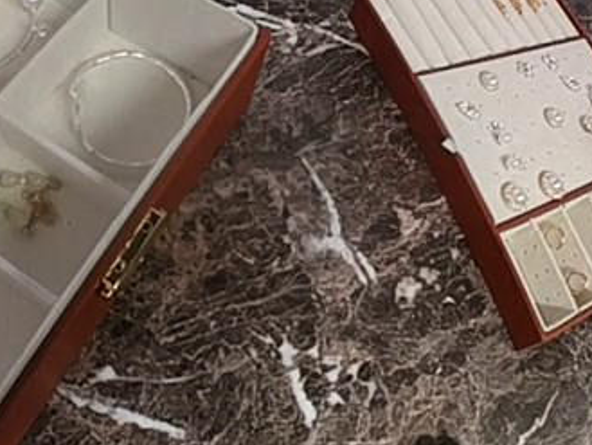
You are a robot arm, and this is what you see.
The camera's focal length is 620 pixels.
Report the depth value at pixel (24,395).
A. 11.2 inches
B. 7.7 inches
B.
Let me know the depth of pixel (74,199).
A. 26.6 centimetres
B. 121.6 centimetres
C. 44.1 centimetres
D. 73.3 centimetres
A.
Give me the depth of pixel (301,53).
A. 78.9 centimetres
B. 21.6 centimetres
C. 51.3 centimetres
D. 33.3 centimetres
D.
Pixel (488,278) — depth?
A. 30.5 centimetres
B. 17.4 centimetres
A.
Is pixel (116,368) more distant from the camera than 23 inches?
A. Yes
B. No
B.
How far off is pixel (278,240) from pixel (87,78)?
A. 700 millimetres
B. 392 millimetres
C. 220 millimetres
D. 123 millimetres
D.
